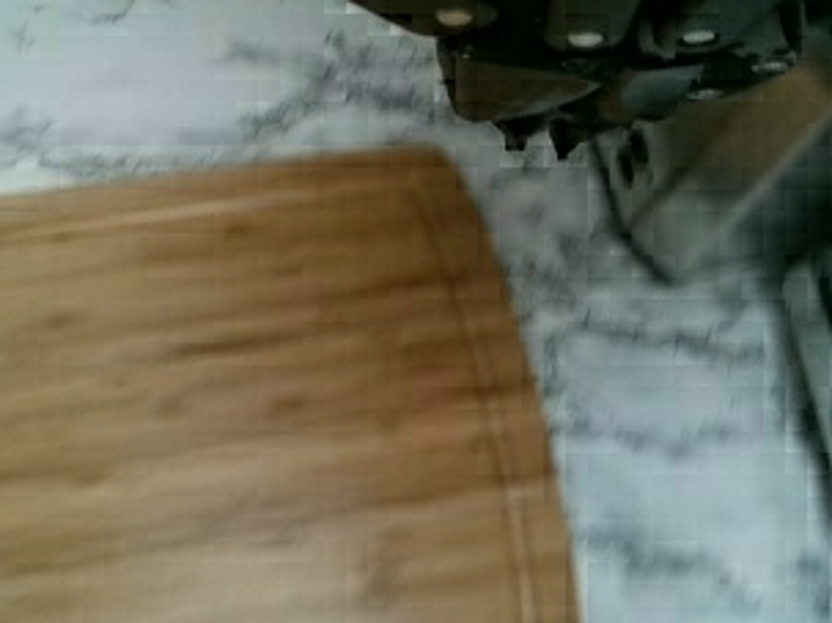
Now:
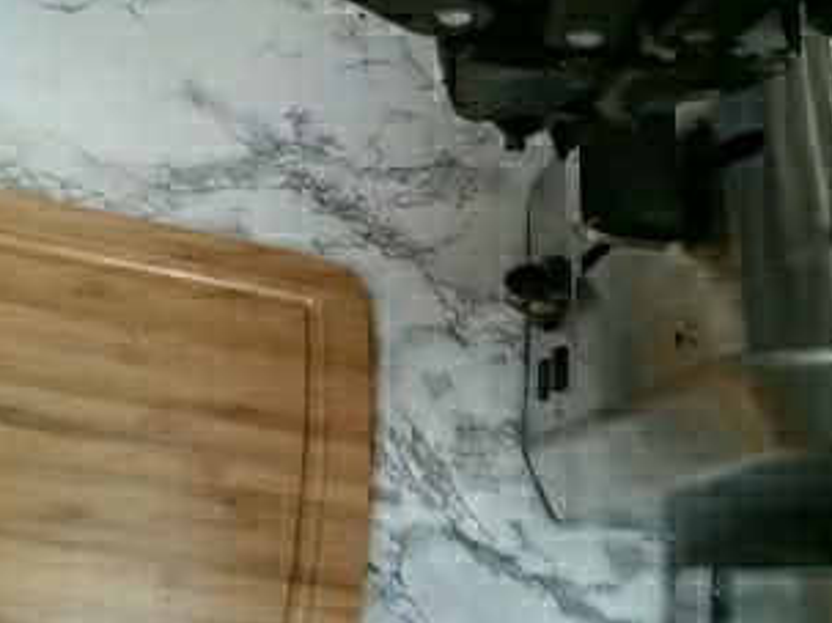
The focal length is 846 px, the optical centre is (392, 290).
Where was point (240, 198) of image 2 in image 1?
[317, 122]
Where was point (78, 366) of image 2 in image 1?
[249, 294]
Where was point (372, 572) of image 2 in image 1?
[535, 378]
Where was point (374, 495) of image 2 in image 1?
[516, 321]
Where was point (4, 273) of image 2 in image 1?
[161, 242]
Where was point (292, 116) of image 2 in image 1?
[331, 39]
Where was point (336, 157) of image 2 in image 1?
[380, 62]
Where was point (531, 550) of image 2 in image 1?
[653, 320]
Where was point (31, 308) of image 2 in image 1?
[194, 262]
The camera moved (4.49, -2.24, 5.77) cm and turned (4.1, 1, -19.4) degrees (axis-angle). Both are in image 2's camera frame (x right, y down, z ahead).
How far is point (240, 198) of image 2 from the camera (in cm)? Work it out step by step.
Same point in image 1: (317, 122)
Lens distortion: small
With the camera's turn undone = (317, 122) rotated by (-4.1, -1, 19.4) degrees = (353, 165)
Parallax in x = 353 − 240 = 113 px
Pixels from centre = 353 − 392 = -39 px
Depth = (focal length × move right − pixels from centre × move ahead) / parallax = (846 × 4.49 − (-39) × 5.77) / 113 = (3798.54 − (-225.03)) / 113 = 4023.57 / 113 = 35.6 cm
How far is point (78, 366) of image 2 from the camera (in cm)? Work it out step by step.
Same point in image 1: (249, 294)
Lens distortion: small
With the camera's turn undone = (249, 294) rotated by (-4.1, -1, 19.4) degrees = (231, 303)
Parallax in x = 231 − 78 = 153 px
Pixels from centre = 231 − 392 = -161 px
Depth = (focal length × move right − pixels from centre × move ahead) / parallax = (846 × 4.49 − (-161) × 5.77) / 153 = (3798.54 − (-928.97)) / 153 = 4727.51 / 153 = 30.9 cm
